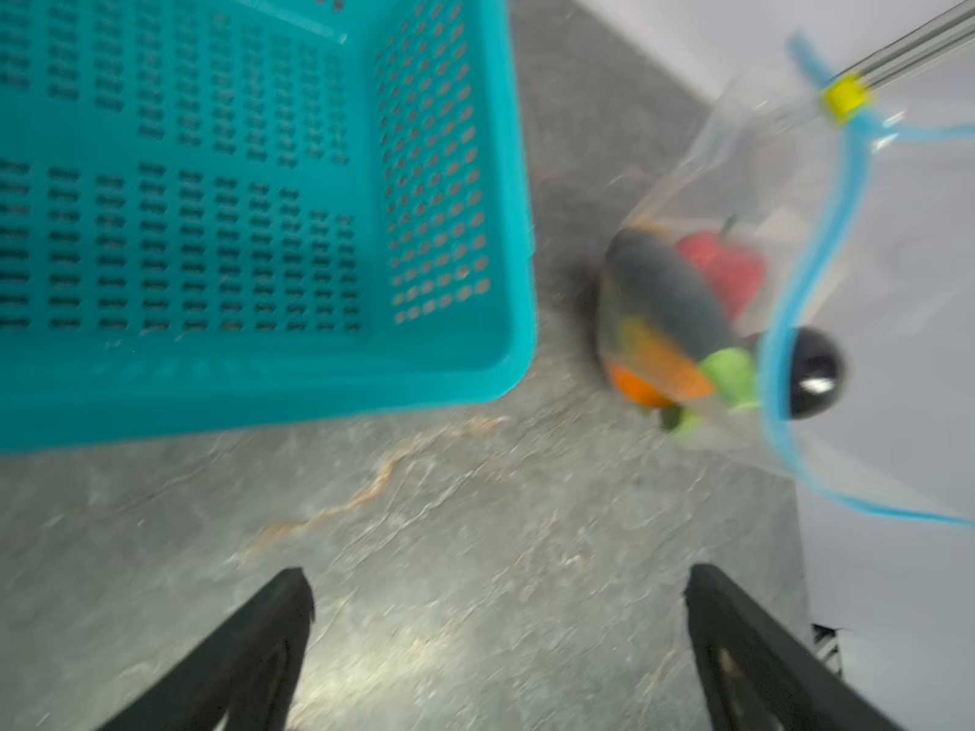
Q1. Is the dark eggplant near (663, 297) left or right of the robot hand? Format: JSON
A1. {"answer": "right"}

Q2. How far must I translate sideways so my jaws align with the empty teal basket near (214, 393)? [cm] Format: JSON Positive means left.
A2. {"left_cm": 7.6}

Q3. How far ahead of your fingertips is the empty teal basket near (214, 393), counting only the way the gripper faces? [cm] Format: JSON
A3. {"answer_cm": 3.9}

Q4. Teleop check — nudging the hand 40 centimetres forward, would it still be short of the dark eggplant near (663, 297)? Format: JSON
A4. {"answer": false}

